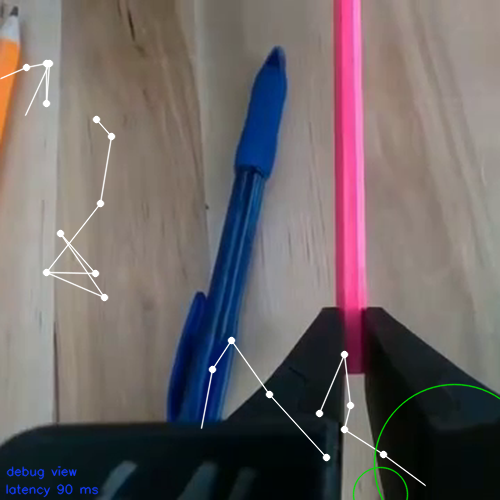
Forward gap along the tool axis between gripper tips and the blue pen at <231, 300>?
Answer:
15 mm
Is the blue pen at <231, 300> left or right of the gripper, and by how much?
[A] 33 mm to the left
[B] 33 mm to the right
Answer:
A
